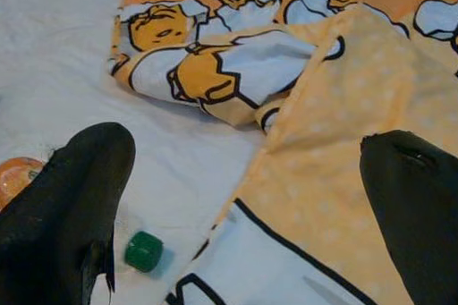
What's the minimum gripper opening that fits around the green cap?
approximately 0.029 metres
